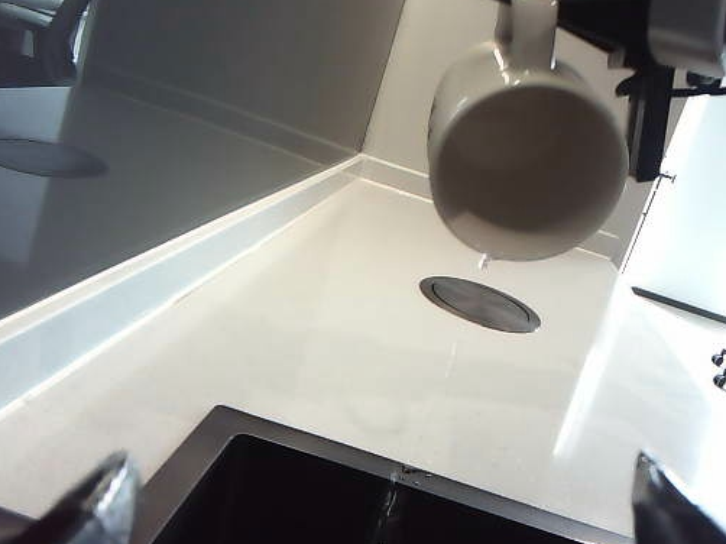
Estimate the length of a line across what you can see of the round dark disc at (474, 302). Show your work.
Actual size ≈ 16.5 cm
Edge pixels: (420, 282), (539, 326)
Size in pixels = √((539 - 420)² + (326 - 282)²) = 127 px
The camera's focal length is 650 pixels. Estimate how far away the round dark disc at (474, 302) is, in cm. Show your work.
Distance = focal length × actual size / size in pixels = 650 × 16.5 / 127 = 84.4 cm
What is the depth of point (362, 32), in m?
1.053
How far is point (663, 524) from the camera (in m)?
0.081
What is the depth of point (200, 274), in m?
0.659
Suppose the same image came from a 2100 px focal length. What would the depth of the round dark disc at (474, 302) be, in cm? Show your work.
Distance = focal length × actual size / size in pixels = 2100 × 16.5 / 127 = 272.8 cm
